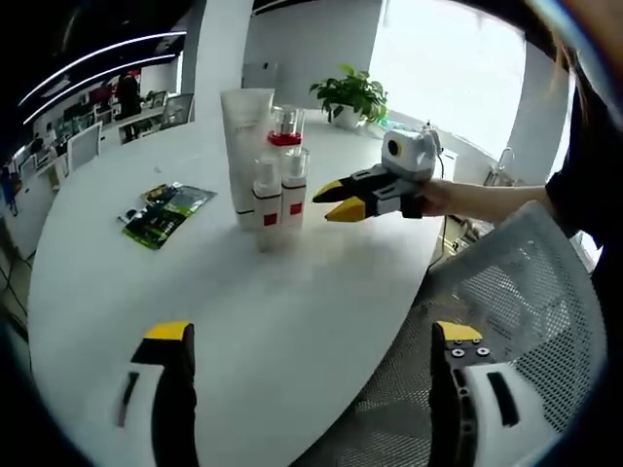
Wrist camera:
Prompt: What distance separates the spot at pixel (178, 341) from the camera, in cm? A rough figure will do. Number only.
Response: 7

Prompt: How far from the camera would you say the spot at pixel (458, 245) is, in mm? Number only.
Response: 1614

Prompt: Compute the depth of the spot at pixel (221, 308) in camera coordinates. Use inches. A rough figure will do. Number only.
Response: 7

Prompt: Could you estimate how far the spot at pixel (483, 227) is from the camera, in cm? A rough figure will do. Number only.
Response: 120

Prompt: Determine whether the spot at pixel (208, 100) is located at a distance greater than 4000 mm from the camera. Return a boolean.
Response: false

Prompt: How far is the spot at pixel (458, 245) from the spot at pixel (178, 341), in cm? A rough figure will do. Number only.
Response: 210

